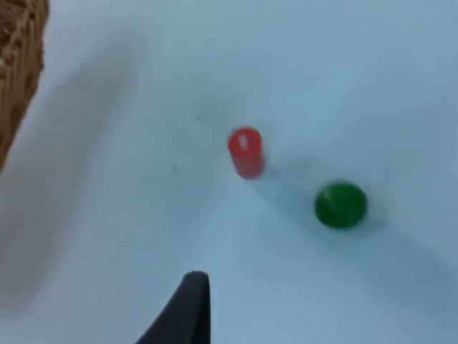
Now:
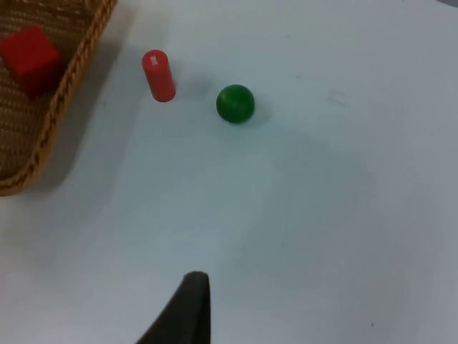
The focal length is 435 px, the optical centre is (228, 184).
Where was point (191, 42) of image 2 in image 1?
[293, 98]
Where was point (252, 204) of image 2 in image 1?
out of view
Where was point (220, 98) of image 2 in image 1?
[322, 196]
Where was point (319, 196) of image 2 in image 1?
out of view
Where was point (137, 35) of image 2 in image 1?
[226, 79]
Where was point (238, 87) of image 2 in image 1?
[347, 186]
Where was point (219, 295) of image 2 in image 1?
out of view
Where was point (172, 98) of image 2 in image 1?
[259, 175]
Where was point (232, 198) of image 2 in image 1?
[317, 330]
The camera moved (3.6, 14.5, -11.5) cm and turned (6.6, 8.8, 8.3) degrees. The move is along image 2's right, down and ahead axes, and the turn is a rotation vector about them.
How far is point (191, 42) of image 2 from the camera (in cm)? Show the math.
Match in image 1: (293, 98)
Lens distortion: small
Without the rotation = (293, 98) rotated by (-6.6, -8.8, -8.3) degrees = (216, 146)
Parallax in y = 146 - 42 = 104 px
Pixels from centre = 146 - 184 = -38 px
Depth = (focal length * move down - pixels from centre * move ahead) / parallax = (435 * 14.5 - (-38) * (-11.5)) / 104 = (6307.5 - 437) / 104 = 5870.5 / 104 = 56.4 cm
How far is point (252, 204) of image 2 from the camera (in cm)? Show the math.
Match in image 1: out of view, so can't triangulate
Depth by eye ~ 48.1 cm
